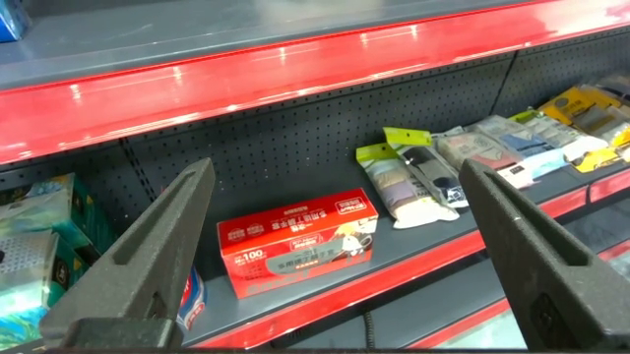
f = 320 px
(1) The red box seen at column 287, row 244 is how far from the camera in inches? Return JSON.
Solution: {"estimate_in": 18.5}
(2) How long is the red box seen at column 287, row 244 please in inches? Return JSON.
Solution: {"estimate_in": 9.2}
(3) From this vantage point, how far off is the teal box seen at column 42, row 266 in inches? Return JSON.
Solution: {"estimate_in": 14.4}
